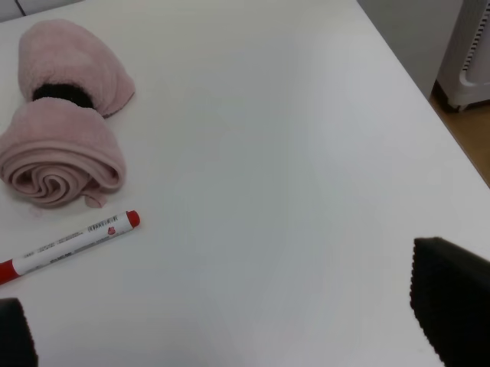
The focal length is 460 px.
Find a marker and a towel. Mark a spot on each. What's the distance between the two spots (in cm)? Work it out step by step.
Marker: at (70, 241), depth ≈ 39.2 cm
Towel: at (62, 146), depth ≈ 37.9 cm
Gap across the image ≈ 7.9 cm
Depth gap = 39.2 − 37.9 = 1.3 cm
Total distance = √(gap across the image² + depth gap²) = √(7.9² + 1.3²) = 8.0 cm
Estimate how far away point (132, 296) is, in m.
0.369
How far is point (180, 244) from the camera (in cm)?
39.4
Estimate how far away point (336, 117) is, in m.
0.469
